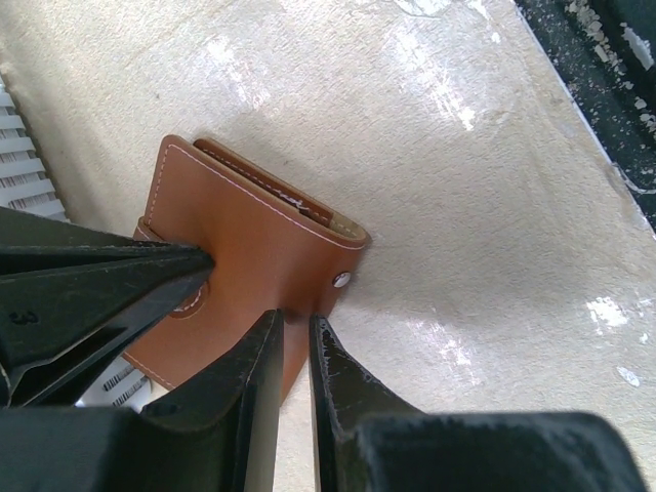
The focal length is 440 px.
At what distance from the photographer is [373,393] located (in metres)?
0.081

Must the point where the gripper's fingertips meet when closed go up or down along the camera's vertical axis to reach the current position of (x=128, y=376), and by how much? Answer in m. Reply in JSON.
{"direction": "down", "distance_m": 0.036}

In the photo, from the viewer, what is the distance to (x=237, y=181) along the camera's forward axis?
0.472 feet

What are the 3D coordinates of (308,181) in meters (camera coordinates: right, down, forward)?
(-0.007, -0.022, 0.149)

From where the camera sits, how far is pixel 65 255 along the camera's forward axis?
0.115 metres

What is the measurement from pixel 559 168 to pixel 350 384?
0.082 m

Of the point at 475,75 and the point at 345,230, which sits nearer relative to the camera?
the point at 475,75

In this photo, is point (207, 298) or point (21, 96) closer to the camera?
point (207, 298)

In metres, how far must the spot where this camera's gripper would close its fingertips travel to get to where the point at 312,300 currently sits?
0.009

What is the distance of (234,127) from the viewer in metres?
0.153

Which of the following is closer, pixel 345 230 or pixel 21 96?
pixel 345 230

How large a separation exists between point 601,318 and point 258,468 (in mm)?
105

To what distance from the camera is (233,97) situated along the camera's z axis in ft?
0.489

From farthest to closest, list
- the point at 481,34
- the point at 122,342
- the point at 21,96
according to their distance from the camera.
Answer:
1. the point at 21,96
2. the point at 122,342
3. the point at 481,34

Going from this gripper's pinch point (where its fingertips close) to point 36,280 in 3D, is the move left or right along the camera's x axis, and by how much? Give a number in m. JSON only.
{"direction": "left", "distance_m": 0.058}

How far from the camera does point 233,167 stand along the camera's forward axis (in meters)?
0.151

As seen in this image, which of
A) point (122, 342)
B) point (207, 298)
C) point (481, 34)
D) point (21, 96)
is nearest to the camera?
point (481, 34)

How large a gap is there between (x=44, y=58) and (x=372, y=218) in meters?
0.150

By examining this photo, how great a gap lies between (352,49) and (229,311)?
98mm

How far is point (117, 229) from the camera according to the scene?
0.192 metres

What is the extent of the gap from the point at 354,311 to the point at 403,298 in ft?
0.064

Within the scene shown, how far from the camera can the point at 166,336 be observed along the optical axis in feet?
0.554

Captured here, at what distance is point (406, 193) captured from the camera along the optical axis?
0.450 feet

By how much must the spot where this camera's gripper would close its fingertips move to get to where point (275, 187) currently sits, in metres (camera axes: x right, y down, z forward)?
(-0.007, -0.045, 0.001)

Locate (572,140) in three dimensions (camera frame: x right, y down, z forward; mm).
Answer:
(64, -27, 116)

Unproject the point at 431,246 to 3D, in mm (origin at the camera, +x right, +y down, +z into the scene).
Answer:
(32, 0, 140)

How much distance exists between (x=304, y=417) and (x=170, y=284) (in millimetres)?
88
